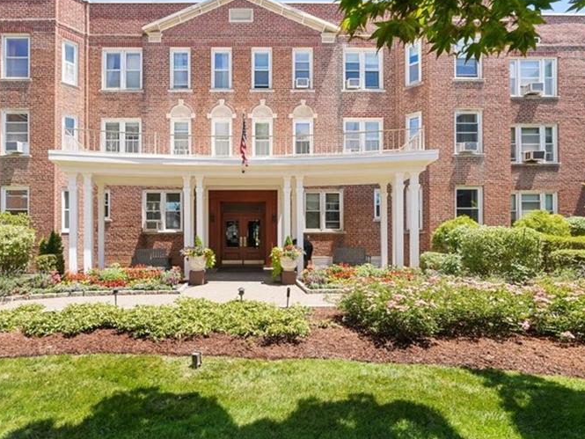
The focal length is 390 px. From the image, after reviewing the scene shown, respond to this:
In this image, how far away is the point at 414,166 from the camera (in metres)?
14.1

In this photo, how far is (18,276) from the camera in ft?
36.3

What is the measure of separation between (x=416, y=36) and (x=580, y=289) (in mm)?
6136

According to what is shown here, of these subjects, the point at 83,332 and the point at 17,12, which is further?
the point at 17,12

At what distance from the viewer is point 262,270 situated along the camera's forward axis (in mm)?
17219

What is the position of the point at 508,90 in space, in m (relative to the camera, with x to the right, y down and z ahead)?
(9.49, -5.77, 19.11)

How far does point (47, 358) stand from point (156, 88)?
1546 centimetres

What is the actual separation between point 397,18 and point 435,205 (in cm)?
1575

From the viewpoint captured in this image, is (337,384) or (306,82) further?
(306,82)

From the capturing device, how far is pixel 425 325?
6.17 meters

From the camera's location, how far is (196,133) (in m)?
18.0

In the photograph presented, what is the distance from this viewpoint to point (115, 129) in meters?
17.7

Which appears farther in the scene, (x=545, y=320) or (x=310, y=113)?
(x=310, y=113)

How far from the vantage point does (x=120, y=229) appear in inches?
674

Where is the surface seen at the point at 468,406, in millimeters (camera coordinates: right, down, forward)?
(1790, 1947, 4245)

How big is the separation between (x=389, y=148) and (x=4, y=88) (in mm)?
17780

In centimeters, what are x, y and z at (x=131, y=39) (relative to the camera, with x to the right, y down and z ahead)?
(-777, -859, 1803)

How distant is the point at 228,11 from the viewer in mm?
18577

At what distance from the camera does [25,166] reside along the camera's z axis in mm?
16033

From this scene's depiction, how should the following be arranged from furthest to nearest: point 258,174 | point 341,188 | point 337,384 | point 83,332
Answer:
point 341,188, point 258,174, point 83,332, point 337,384

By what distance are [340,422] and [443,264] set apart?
10.6m

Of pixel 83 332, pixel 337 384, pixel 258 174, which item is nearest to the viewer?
pixel 337 384

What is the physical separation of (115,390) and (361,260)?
14385mm
